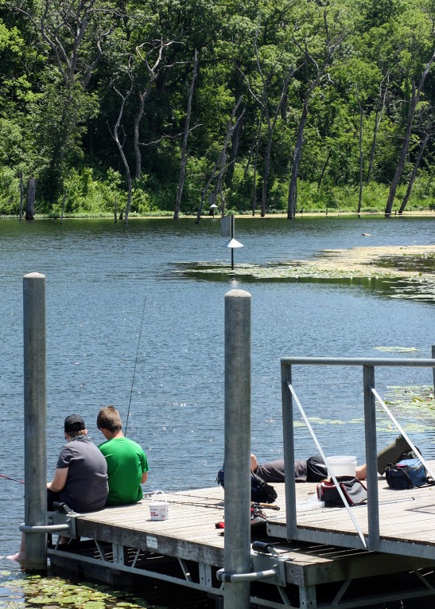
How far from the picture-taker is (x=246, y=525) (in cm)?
745

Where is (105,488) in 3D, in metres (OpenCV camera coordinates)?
(-0.95, 1.55, 9.72)

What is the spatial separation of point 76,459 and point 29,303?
137 cm

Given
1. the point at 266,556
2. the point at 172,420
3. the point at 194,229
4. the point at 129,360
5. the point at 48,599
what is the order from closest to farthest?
the point at 266,556 < the point at 48,599 < the point at 172,420 < the point at 129,360 < the point at 194,229

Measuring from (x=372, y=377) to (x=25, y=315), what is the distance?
3451mm

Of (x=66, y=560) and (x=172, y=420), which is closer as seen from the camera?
(x=66, y=560)

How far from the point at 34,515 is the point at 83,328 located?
60.8 feet

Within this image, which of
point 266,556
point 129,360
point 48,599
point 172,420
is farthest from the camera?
point 129,360

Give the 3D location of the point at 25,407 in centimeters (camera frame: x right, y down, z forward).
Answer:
(-161, 86, 965)

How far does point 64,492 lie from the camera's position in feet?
31.8

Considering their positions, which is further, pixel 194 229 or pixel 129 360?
pixel 194 229

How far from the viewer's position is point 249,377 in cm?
744

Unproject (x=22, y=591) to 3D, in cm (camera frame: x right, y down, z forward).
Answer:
(-159, 234, 934)

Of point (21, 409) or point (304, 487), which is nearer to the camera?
point (304, 487)

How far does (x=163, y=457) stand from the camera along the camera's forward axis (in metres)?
14.6

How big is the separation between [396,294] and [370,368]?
28.2 m

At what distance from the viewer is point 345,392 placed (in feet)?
62.6

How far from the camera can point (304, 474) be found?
933cm

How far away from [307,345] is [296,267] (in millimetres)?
20862

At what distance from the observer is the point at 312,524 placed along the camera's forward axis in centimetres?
772

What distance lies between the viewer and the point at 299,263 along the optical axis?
4770 centimetres

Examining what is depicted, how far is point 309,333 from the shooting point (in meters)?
26.9

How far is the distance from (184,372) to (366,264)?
26714 millimetres
